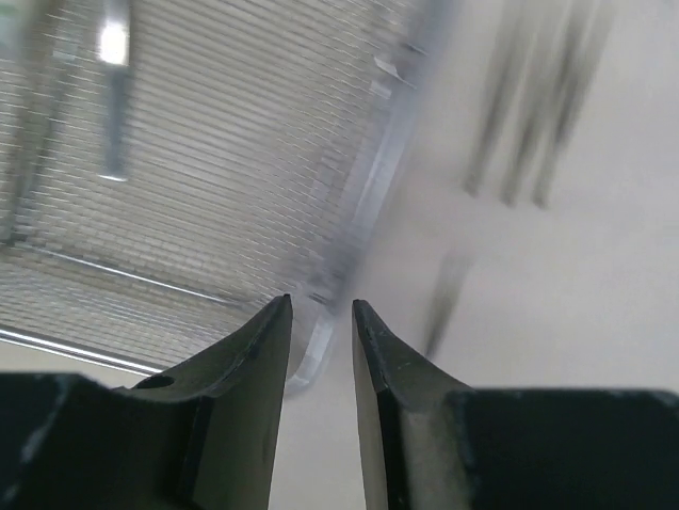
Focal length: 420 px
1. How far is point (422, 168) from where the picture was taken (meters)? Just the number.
0.262
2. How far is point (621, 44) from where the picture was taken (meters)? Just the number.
0.266
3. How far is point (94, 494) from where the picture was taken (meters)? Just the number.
0.037
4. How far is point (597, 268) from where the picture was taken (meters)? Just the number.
0.300
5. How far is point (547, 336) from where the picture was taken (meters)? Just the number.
0.305
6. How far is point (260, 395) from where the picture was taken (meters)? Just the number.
0.092
